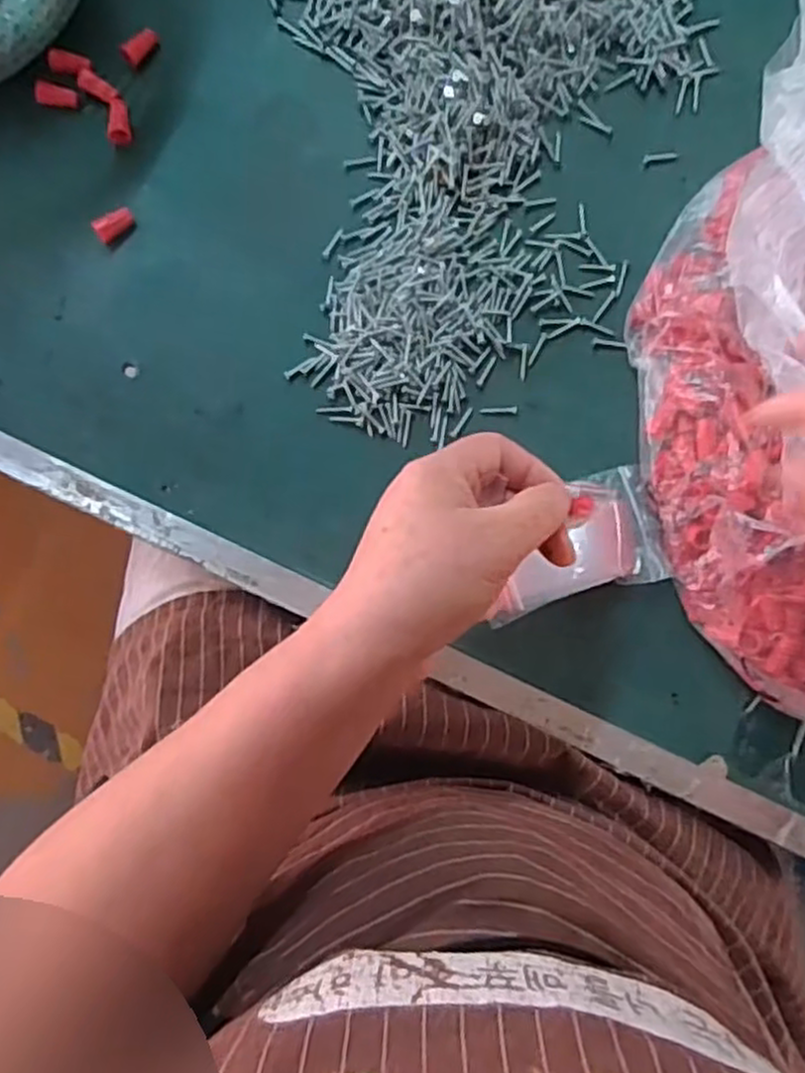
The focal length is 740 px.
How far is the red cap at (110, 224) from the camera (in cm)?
43.0
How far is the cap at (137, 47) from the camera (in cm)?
43.0
